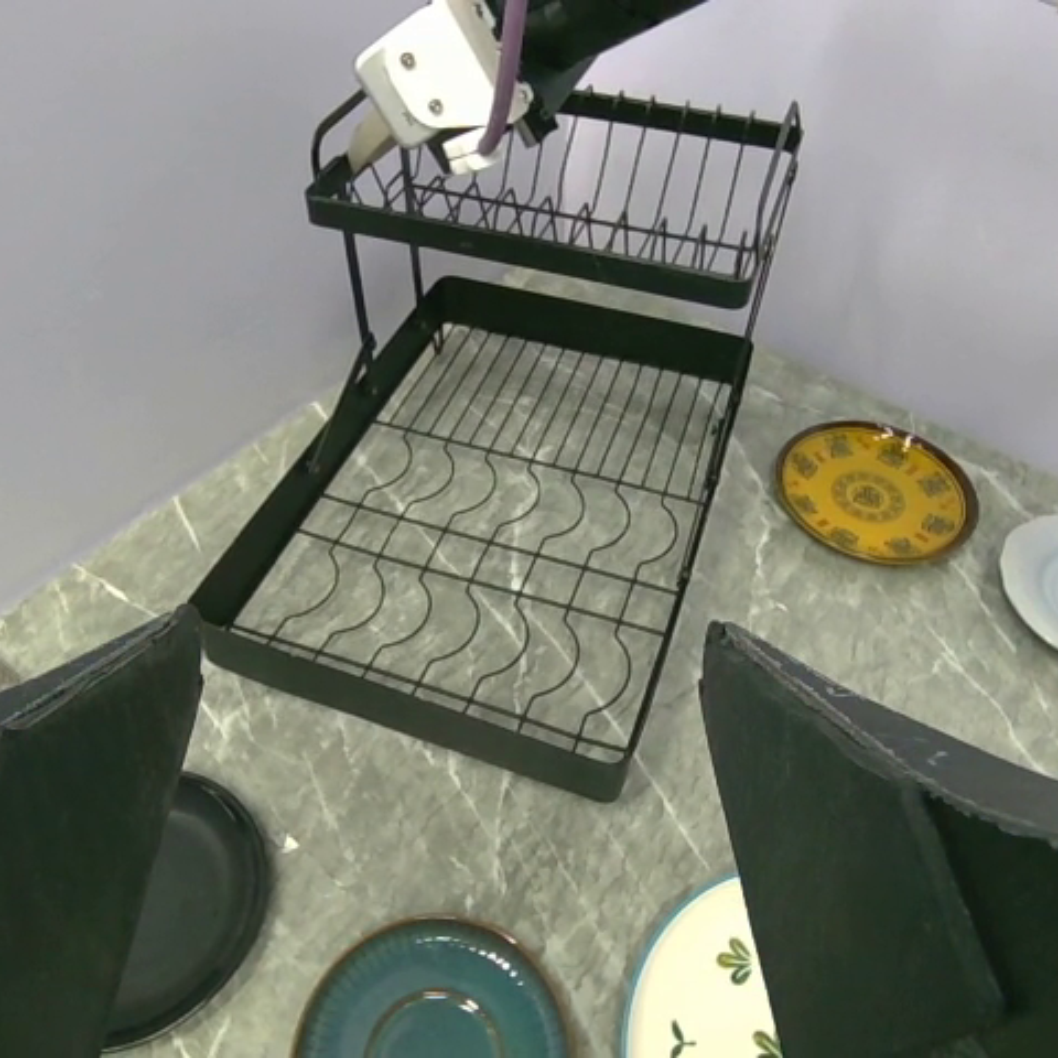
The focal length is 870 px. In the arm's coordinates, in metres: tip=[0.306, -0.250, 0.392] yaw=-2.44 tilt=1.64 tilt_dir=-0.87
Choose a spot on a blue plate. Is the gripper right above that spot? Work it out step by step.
Blue plate: pixel (435, 986)
Where the gripper would land: below the image
Offset right in the image ≈ -0.029 m
Offset up in the image ≈ 0.047 m
Image right, in the arm's axes = (cos(yaw), sin(yaw)) = (cos(-2.44), sin(-2.44)) = (-0.764, -0.645)
Image up, in the arm's axes = (-sin(yaw), cos(yaw)) = (0.645, -0.764)
Move = offset right × image right + offset up × image up = -0.029 × (-0.764, -0.645) + 0.047 × (0.645, -0.764) = (0.052, -0.017) m
New position = tip + move = (0.306, -0.250) + (0.052, -0.017) = (0.358, -0.267) m
Distance to move = √(0.052² + (-0.017)²) = 0.055 m
Lined up (within 0.02 m)? 0.055 ≥ 0.02, so no
